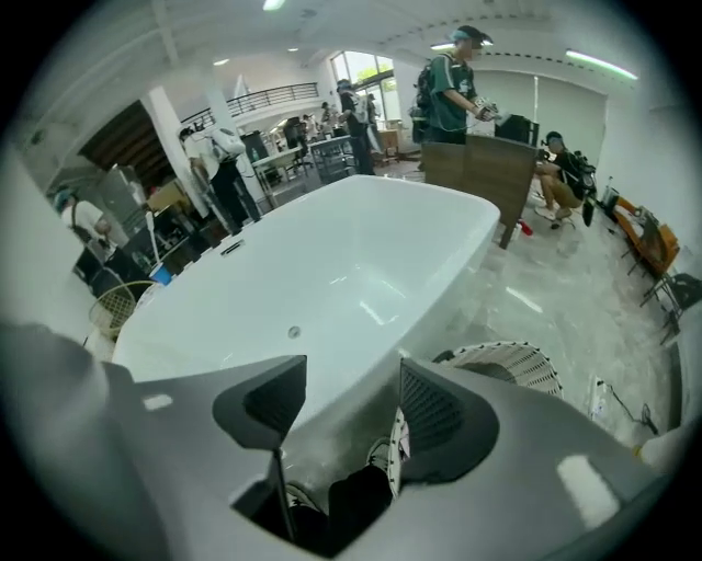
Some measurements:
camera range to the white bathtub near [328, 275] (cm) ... 84.9
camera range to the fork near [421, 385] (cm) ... not found
